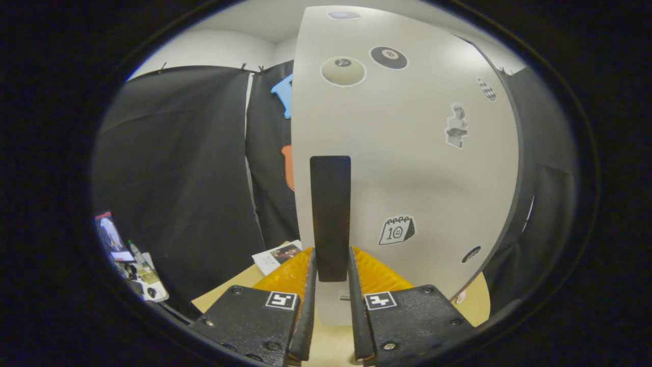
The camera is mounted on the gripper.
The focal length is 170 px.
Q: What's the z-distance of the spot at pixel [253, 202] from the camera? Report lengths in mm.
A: 1188 millimeters
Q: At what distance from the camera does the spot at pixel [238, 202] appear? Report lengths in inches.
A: 41.9 inches
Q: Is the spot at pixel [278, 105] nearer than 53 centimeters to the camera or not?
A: nope
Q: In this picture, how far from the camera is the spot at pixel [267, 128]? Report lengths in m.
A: 0.969 meters
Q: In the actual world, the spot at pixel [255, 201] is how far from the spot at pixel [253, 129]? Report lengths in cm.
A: 60.3 centimeters
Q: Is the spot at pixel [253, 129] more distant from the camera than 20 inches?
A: yep
